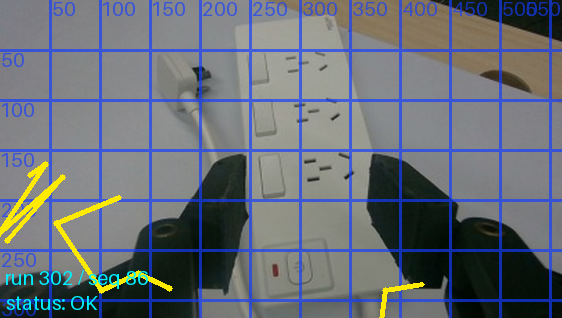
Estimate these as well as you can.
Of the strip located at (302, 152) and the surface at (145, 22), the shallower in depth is the strip located at (302, 152).
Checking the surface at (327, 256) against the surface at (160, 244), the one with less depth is the surface at (160, 244).
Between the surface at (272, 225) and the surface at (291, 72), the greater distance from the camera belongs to the surface at (291, 72).
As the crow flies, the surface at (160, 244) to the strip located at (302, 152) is 143 millimetres.
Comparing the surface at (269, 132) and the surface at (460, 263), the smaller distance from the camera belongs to the surface at (460, 263).
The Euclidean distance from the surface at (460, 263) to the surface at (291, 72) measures 187 millimetres.
